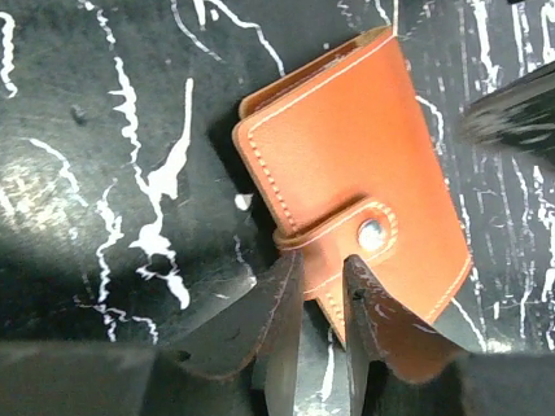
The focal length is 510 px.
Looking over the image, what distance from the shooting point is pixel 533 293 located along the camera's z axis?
0.911ft

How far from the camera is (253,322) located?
9.2 cm

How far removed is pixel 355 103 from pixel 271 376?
4.34 inches

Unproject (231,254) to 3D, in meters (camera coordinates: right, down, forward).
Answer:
(-0.014, 0.014, 0.156)

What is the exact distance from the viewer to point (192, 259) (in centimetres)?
14.8

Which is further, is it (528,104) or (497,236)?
(497,236)

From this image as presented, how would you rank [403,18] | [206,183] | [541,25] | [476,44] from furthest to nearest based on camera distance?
[541,25] → [476,44] → [403,18] → [206,183]

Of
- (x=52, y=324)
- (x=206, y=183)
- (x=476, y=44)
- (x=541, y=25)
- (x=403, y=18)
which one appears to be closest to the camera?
(x=52, y=324)

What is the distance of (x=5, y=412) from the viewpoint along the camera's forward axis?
33mm

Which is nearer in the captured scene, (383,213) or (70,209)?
(70,209)

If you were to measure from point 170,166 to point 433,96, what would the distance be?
0.412 feet

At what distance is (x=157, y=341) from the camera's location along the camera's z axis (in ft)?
0.469

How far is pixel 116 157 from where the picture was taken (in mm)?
135

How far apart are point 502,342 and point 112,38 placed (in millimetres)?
234

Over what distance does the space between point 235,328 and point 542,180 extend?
252mm

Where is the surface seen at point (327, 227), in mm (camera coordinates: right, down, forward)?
(15, 6, 154)

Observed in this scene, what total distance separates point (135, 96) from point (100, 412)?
0.116m

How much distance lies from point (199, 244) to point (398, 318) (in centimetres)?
7.3

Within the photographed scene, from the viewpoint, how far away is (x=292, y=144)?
14.8cm

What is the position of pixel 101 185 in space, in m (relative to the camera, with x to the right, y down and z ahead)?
(-0.044, -0.006, 0.133)

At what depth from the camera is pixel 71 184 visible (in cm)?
12.9

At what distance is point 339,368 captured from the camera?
185 mm
